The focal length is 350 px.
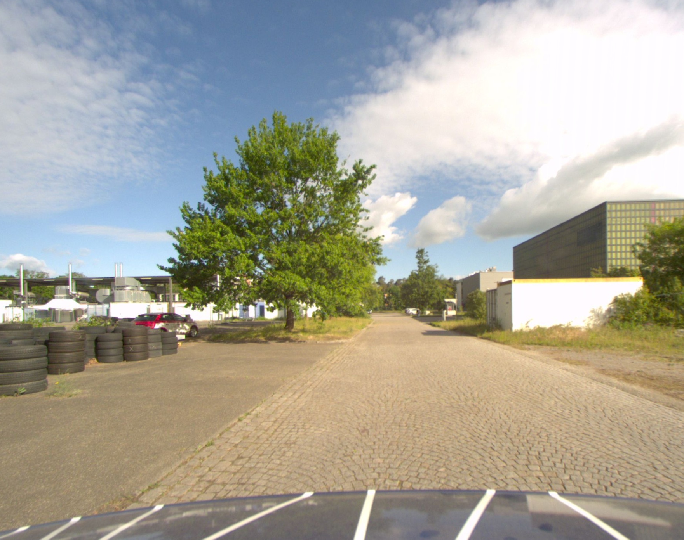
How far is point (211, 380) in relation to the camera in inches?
321

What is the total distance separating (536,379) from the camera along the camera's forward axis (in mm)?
7138

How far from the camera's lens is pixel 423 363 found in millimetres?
9772

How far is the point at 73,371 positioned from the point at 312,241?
13965 mm

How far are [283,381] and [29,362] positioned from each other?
4442mm

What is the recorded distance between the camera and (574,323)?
15.7m

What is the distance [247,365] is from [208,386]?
10.1ft

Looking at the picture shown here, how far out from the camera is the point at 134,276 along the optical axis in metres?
58.0

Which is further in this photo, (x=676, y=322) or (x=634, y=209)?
(x=634, y=209)

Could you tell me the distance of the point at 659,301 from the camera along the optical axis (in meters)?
15.8

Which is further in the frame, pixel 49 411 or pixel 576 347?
pixel 576 347

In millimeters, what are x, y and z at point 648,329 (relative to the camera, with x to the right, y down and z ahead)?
(13001, 2488, 13680)

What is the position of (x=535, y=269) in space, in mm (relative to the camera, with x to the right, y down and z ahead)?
(25015, -50, 43795)

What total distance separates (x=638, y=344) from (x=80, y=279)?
72.9m

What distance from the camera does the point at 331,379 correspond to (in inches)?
323

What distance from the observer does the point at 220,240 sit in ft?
52.0

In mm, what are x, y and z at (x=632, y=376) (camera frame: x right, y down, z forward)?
(6401, 2329, 7023)

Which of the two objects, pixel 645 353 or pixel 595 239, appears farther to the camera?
pixel 595 239

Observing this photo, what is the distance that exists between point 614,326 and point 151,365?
18219 mm

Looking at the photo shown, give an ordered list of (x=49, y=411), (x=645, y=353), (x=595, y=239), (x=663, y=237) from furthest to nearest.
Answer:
(x=595, y=239)
(x=663, y=237)
(x=645, y=353)
(x=49, y=411)

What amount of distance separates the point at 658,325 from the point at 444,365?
11.9 metres

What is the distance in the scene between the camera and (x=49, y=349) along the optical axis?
28.2 feet

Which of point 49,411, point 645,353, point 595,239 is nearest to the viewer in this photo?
point 49,411
